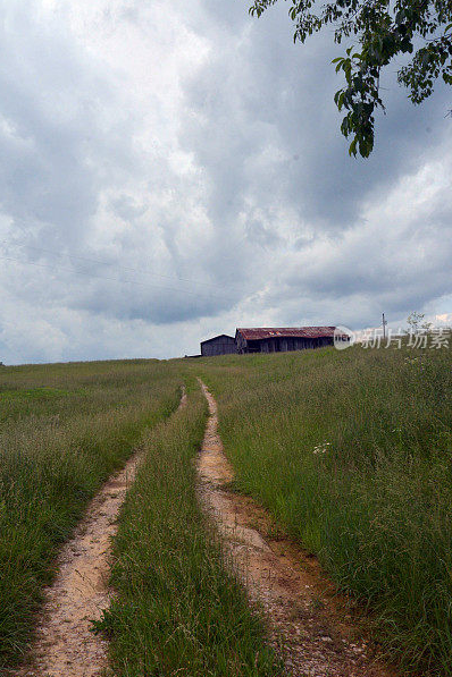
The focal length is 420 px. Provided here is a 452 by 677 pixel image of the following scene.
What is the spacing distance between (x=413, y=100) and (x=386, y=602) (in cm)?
634

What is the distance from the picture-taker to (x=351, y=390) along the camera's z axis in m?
9.24

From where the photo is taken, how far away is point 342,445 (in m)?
6.68

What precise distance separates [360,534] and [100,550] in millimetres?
3162

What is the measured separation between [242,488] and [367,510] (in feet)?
10.1

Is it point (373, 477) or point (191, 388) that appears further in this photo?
point (191, 388)

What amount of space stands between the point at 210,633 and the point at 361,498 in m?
2.30

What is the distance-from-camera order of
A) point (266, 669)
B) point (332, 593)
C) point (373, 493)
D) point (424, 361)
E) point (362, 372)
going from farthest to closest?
point (362, 372) → point (424, 361) → point (373, 493) → point (332, 593) → point (266, 669)

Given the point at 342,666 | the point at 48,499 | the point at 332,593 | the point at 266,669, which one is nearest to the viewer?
the point at 266,669

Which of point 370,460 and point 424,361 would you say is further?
point 424,361

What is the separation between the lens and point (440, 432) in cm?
573

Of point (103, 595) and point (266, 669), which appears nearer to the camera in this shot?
point (266, 669)

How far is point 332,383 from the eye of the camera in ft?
35.8

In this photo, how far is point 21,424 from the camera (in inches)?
431

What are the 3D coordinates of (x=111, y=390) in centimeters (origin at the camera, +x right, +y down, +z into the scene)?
(-627, 289, 2273)

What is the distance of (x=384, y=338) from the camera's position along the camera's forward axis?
2034cm

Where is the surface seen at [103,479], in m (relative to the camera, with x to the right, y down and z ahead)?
(-2.44, 2.82, 8.27)

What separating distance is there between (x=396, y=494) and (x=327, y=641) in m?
1.46

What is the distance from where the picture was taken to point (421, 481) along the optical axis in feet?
16.2

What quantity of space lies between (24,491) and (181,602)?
3693 mm

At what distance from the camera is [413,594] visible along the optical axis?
11.0ft

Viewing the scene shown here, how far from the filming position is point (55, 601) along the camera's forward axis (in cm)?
405

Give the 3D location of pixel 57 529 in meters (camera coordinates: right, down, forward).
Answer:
(-2.24, 2.54, 5.48)
